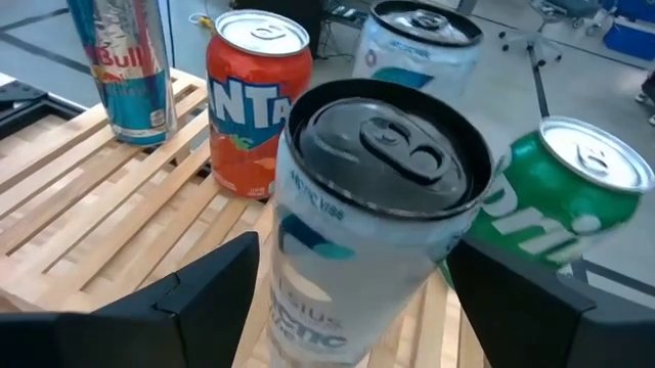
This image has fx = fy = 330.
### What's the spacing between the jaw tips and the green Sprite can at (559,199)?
11.3 cm

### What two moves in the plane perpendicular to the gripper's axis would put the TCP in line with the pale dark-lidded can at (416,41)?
right: 2.8 cm, then up: 6.4 cm

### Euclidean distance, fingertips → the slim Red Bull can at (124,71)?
21.6 cm

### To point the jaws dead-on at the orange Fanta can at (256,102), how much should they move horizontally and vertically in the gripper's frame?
left: 5.1 cm, then up: 3.4 cm

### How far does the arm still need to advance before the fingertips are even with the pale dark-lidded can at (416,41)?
5.8 cm

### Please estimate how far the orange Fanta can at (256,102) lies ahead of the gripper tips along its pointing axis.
10.3 cm

